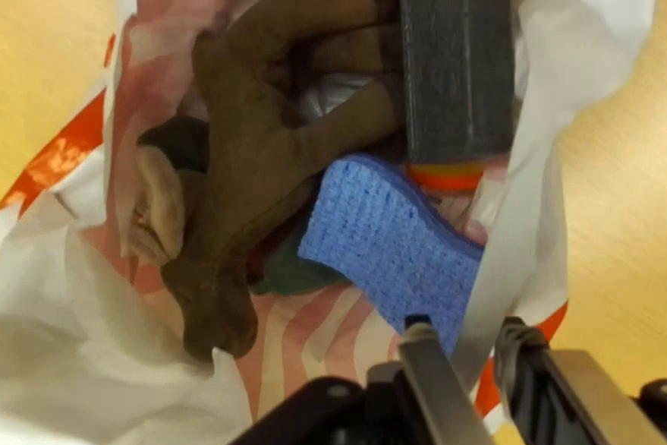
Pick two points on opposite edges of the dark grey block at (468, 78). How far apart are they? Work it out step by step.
Actual size ~ 5.0 cm
Opposite edges: (405, 82), (513, 76)
Apparent size = sqrt((513 - 405)**2 + (82 - 76)**2) = 108 px
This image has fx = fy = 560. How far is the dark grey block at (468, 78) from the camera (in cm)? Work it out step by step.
Depth = focal length * actual size / apparent size = 560 * 5.0 / 108 = 25.9 cm
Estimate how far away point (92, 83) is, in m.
0.388
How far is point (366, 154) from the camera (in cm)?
29.4
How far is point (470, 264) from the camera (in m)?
0.282
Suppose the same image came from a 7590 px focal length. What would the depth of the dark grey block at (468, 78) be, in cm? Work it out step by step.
Depth = focal length * actual size / apparent size = 7590 * 5.0 / 108 = 351.4 cm
